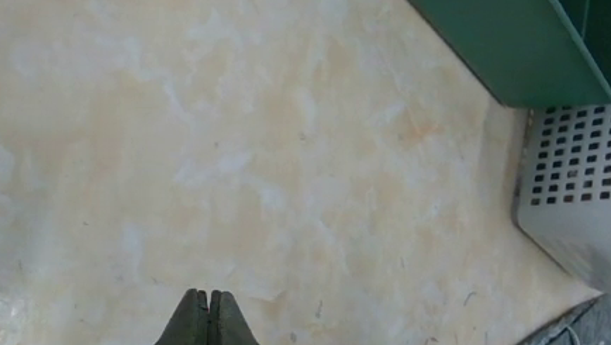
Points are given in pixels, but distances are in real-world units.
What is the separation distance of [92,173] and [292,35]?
14.5cm

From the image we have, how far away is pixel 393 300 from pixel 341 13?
183mm

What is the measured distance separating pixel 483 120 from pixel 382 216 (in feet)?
0.530

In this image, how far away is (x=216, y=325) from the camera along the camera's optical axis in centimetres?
12.1

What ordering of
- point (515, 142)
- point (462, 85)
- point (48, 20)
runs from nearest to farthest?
point (48, 20)
point (462, 85)
point (515, 142)

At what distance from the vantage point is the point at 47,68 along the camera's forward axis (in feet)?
0.731

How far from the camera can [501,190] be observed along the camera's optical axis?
0.537 m

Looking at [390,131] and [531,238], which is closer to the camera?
[390,131]

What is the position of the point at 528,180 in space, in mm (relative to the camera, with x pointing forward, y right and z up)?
(546, 184, -9)

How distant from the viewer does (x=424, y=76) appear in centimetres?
44.3

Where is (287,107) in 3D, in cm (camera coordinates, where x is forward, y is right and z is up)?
(33.0, -1.0, 3.4)

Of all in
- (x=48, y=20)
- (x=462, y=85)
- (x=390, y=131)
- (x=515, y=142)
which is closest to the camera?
(x=48, y=20)

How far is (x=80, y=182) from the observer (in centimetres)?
23.1

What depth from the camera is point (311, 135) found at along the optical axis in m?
0.345

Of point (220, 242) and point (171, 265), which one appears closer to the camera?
point (171, 265)

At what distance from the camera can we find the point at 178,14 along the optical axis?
27.4 cm

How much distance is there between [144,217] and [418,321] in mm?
244

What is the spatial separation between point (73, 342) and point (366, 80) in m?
0.239

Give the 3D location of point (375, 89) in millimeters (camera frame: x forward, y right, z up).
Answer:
(395, 41, 51)

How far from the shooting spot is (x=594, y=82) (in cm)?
45.8

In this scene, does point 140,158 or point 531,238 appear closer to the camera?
point 140,158

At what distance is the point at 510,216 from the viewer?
0.550 metres

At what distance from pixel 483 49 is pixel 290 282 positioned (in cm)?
23.5
